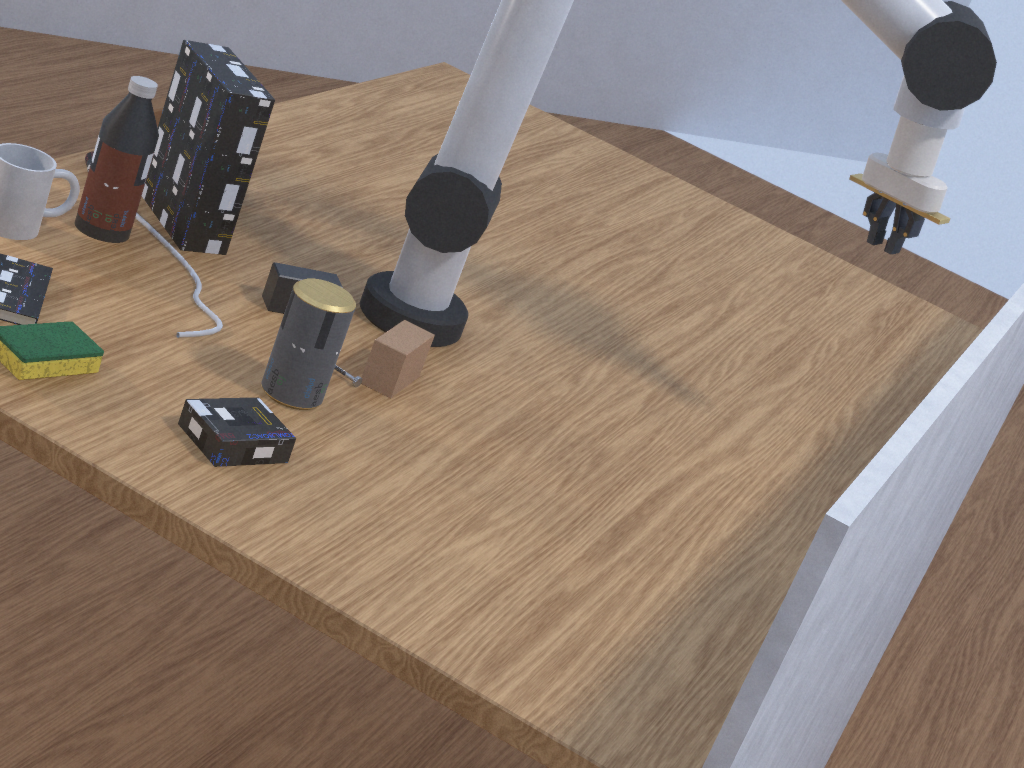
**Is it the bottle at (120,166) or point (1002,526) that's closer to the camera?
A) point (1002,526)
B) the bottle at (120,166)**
B) the bottle at (120,166)

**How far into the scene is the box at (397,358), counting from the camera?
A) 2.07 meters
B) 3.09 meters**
A) 2.07 meters

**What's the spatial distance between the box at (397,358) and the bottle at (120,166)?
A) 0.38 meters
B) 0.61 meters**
A) 0.38 meters

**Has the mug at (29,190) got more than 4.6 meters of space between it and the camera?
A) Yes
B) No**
B) No

